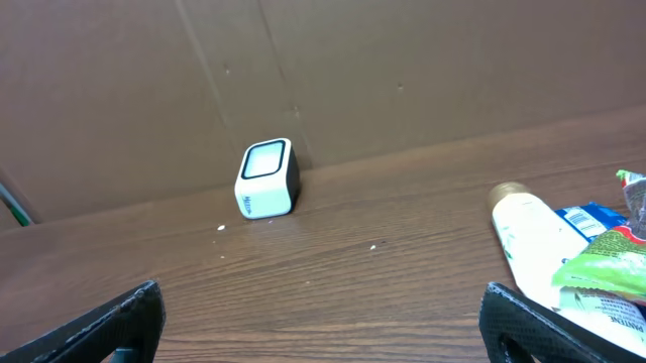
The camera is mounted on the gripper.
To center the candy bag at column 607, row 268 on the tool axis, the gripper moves 19 cm to the right and 7 cm down.
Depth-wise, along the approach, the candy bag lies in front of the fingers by 10 cm.
